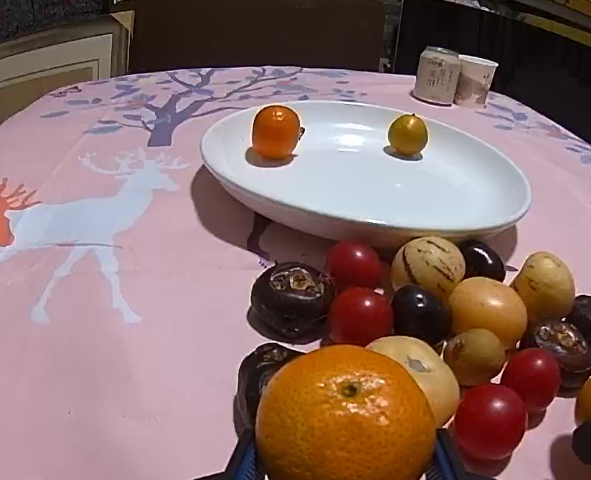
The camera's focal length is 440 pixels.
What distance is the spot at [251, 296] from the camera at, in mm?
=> Looks like 213mm.
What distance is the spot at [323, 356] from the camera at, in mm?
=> Looks like 110mm.
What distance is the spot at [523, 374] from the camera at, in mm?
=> Looks like 164mm.
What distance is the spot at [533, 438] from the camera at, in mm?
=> Looks like 158mm.
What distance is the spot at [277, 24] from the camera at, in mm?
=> Looks like 1351mm.
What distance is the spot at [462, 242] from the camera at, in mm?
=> Looks like 250mm.
